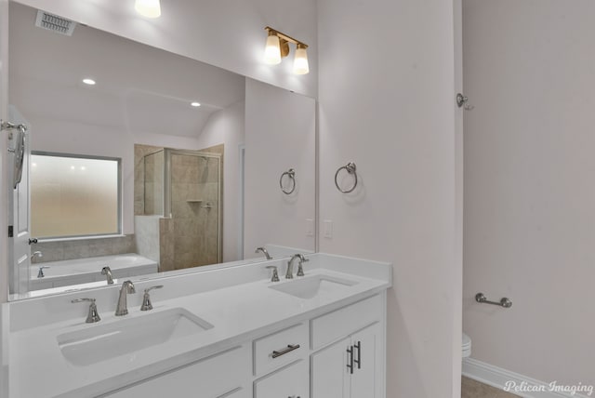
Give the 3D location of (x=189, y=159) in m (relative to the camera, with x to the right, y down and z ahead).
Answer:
(-0.55, -0.20, 1.61)

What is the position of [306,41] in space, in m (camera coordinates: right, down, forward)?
(0.06, -1.04, 2.10)

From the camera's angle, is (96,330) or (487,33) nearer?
(96,330)

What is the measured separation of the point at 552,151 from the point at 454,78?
3.25ft

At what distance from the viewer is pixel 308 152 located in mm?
2135

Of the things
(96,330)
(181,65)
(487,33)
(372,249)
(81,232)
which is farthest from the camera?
(487,33)

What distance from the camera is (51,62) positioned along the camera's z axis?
124 cm

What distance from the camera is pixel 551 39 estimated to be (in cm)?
201

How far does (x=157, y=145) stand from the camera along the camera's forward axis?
4.96 ft

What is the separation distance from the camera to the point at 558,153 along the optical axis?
1.99m

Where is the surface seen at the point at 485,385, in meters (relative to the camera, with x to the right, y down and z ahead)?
(1.33, 1.31, 2.23)

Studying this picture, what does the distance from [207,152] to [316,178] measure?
0.78 meters

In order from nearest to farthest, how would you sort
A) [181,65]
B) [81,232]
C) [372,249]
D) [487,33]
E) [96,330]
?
[96,330], [81,232], [181,65], [372,249], [487,33]

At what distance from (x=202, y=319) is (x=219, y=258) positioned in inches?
20.8

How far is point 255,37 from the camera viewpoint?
6.03 ft

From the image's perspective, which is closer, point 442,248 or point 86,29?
point 86,29

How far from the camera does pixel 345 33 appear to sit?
2016 mm

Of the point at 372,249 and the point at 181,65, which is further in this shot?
the point at 372,249

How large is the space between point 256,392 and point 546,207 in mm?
2050

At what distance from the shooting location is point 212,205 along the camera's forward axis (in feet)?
5.56

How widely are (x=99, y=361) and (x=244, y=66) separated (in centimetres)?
153

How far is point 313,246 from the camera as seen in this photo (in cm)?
213

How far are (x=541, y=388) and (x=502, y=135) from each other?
5.48 ft
